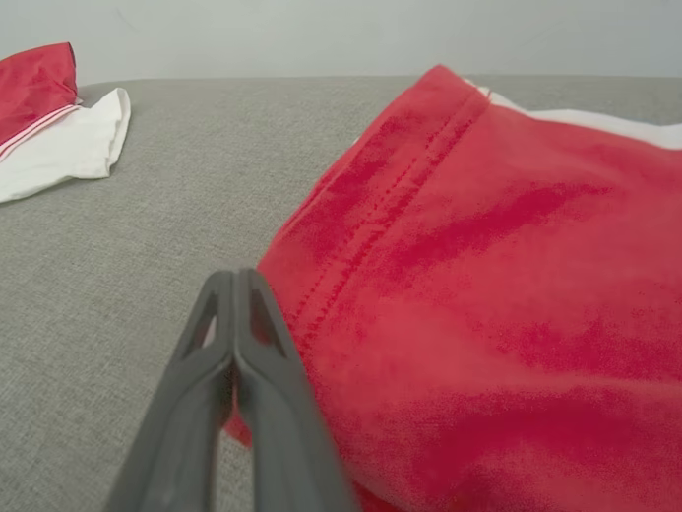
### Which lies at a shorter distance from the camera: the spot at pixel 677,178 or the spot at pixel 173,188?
spot at pixel 677,178

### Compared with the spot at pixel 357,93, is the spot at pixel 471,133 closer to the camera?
Yes.

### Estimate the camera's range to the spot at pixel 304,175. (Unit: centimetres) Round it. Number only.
23

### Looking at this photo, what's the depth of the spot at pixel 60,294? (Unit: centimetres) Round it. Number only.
20

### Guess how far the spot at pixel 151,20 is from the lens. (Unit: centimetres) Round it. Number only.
60

